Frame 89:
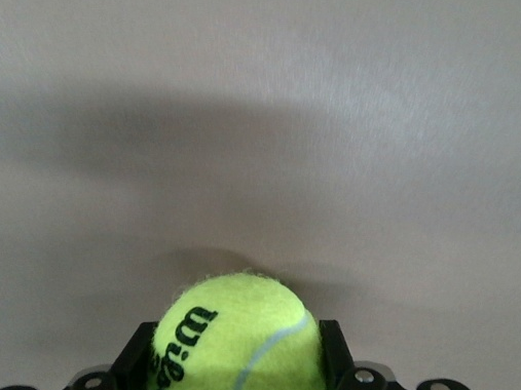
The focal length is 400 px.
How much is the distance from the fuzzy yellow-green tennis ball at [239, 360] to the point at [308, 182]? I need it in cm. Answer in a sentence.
The estimated distance from the point at [308, 182] to the fuzzy yellow-green tennis ball at [239, 360] is 7.6cm.

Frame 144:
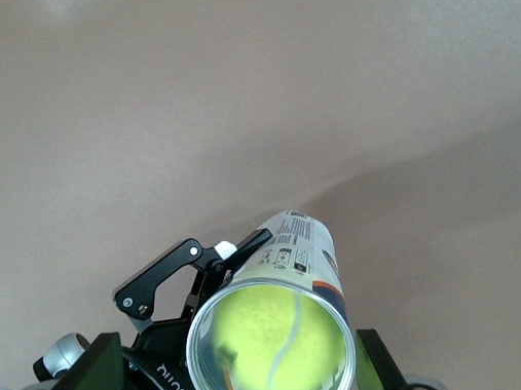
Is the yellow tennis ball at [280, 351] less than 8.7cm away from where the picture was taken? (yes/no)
no

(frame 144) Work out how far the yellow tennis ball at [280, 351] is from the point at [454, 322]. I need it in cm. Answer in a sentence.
The real-world distance between the yellow tennis ball at [280, 351] and the point at [454, 322] is approximately 30.8cm.

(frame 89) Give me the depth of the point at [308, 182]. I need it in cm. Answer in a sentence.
The camera sees the point at [308, 182] at a depth of 16.2cm.

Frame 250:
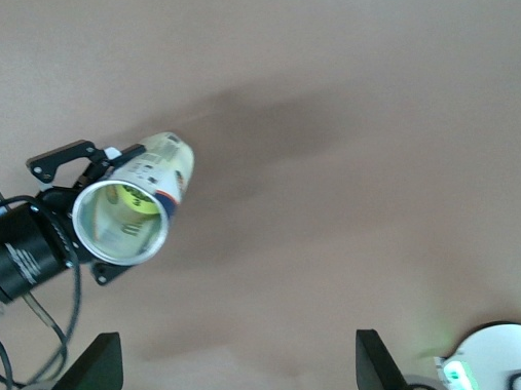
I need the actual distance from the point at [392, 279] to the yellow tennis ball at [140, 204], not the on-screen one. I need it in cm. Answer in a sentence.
The 3D distance between the point at [392, 279] and the yellow tennis ball at [140, 204] comes to 42.1cm.

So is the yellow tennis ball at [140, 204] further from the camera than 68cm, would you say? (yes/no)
no

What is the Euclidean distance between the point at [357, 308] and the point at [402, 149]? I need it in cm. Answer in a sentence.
The 3D distance between the point at [357, 308] and the point at [402, 149] comes to 28.0cm.

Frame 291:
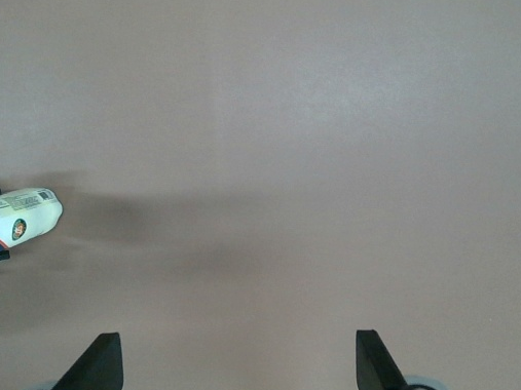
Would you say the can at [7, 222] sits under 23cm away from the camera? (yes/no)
no

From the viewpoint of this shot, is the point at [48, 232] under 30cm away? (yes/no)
no

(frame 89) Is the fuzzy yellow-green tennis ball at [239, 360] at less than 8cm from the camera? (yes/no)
no

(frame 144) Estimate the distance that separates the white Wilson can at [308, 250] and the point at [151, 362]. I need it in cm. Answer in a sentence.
The distance of the white Wilson can at [308, 250] from the point at [151, 362] is about 10.1cm.

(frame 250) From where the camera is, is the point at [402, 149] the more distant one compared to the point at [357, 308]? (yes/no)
no

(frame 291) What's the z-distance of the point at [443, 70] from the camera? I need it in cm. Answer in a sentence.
The point at [443, 70] has a depth from the camera of 57.8cm.

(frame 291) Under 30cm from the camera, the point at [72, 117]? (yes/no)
no

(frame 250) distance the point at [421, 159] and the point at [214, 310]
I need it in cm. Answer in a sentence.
The vector from the point at [421, 159] to the point at [214, 310] has a length of 41.8cm.

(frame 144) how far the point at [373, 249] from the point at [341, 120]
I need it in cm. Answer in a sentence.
The real-world distance between the point at [373, 249] and the point at [341, 120] is approximately 13.6cm.

